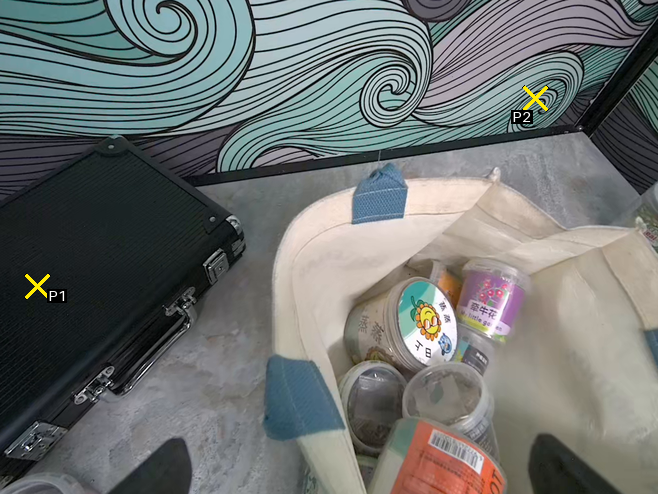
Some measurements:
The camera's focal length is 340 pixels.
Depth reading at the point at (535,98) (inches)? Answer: 23.5 inches
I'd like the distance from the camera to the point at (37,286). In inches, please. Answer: 13.2 inches
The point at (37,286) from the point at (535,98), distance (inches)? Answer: 29.7 inches
